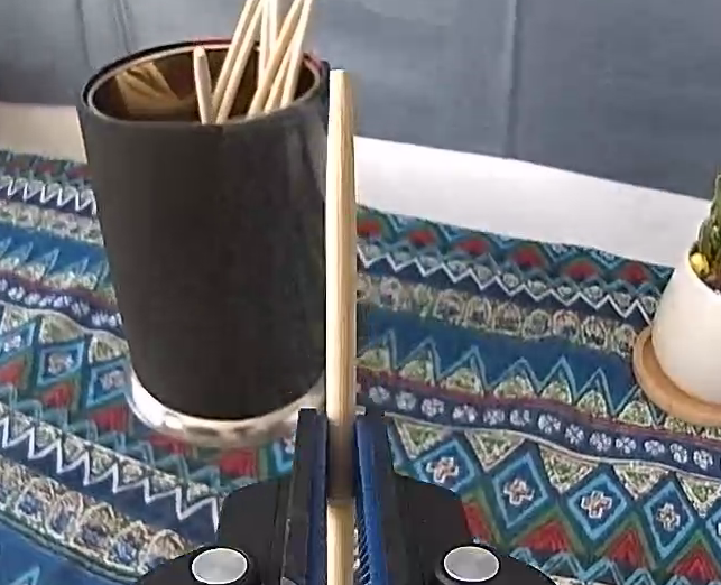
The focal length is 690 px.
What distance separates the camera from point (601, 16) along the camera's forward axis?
1.449ft

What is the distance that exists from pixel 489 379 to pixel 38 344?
0.255 meters

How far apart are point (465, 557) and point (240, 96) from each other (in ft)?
0.886

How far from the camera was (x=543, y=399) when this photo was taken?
0.344m

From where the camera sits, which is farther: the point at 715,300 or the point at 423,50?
the point at 423,50

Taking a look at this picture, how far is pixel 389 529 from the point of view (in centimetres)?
8.9

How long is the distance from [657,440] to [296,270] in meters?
0.200

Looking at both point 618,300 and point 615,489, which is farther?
point 618,300

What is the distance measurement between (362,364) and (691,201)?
0.313 metres

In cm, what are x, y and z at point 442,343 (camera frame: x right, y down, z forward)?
(4.6, 2.9, 38.4)

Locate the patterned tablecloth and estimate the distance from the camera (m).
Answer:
(664, 526), 0.284 m

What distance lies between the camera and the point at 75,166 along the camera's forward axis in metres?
0.541

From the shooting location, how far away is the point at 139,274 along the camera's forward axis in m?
0.279

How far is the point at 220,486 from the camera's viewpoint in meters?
0.303

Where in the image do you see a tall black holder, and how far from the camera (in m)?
[205,232], 0.258 m

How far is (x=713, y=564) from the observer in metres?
0.266

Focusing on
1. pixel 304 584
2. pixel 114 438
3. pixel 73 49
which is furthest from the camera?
pixel 73 49

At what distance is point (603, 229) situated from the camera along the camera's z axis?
527 millimetres

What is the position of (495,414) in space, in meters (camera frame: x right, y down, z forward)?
(0.067, 0.061, 0.338)
